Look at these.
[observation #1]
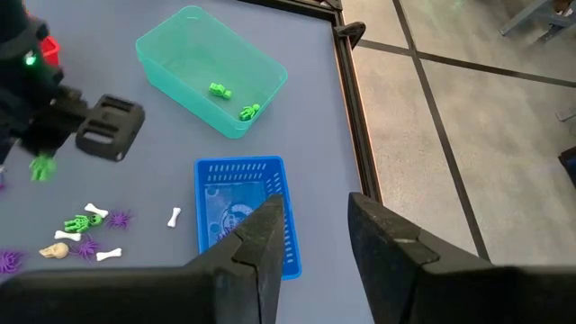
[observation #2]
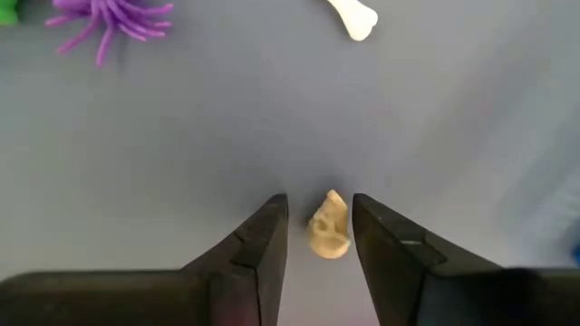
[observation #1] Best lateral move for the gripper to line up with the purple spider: left.
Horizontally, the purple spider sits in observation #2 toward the left.
